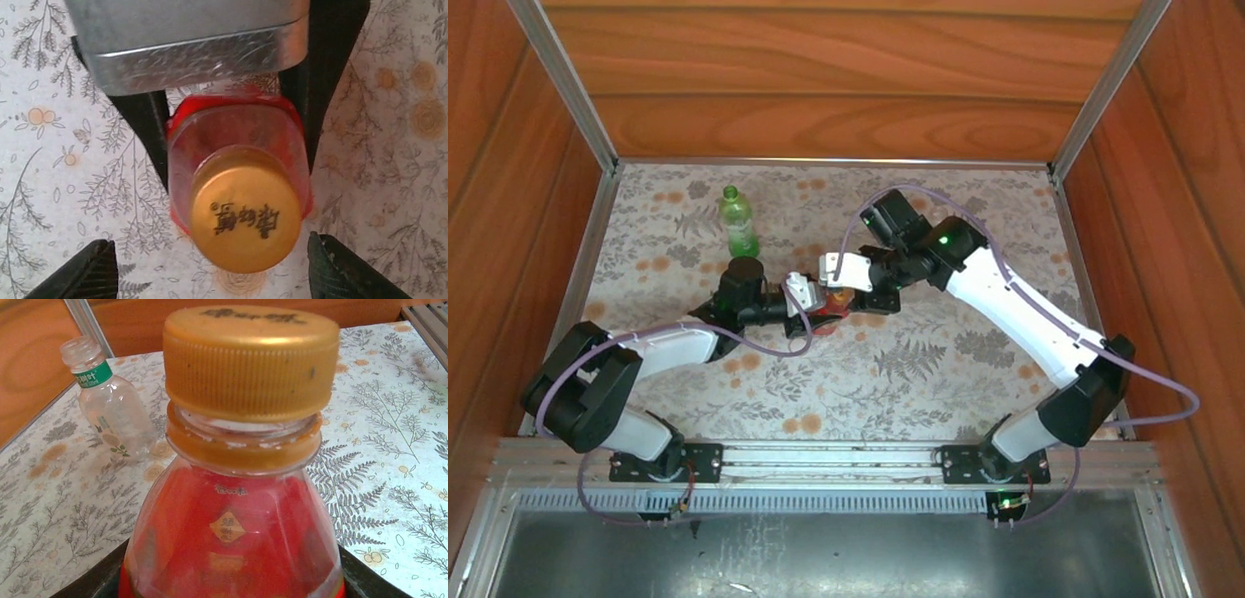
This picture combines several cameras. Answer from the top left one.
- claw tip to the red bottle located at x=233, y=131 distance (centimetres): 5.6
